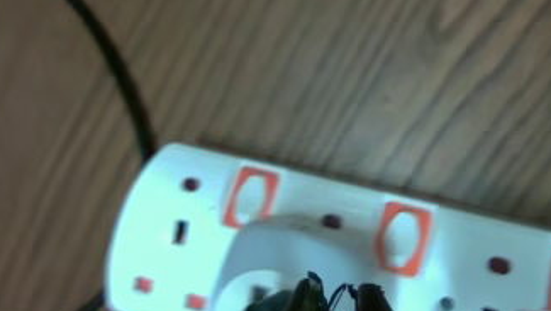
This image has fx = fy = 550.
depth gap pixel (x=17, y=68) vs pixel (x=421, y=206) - 10.2 centimeters.
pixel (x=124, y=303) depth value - 22.0 centimeters.
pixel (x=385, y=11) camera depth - 20.5 centimeters.
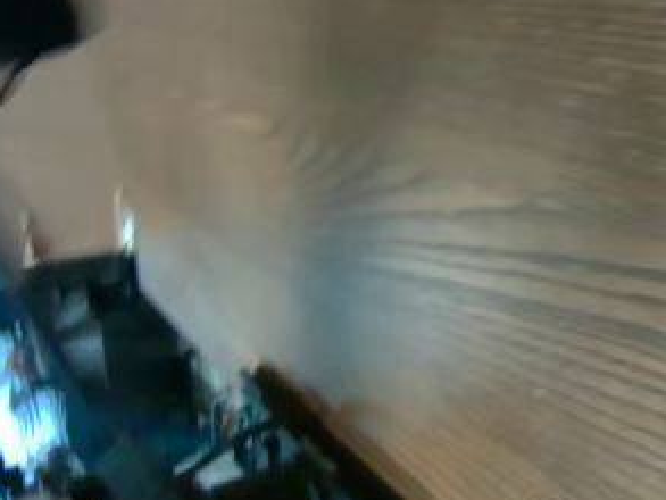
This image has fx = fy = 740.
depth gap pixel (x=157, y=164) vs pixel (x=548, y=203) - 51.6 centimeters.
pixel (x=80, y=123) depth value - 91.5 centimeters.
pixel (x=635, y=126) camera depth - 23.7 centimeters.
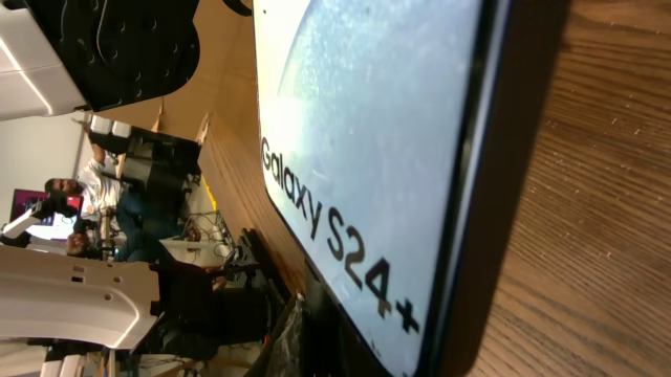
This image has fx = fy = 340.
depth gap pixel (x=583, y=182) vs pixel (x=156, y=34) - 4.0 centimeters.
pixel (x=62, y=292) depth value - 25.7 centimeters.
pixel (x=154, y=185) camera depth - 351.6 centimeters.
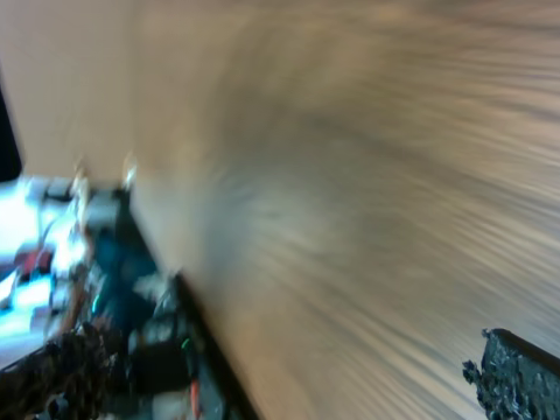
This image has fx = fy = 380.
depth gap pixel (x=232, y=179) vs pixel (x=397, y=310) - 18.9 centimeters.
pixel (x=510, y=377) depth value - 8.1 centimeters.
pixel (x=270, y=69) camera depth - 32.8 centimeters.
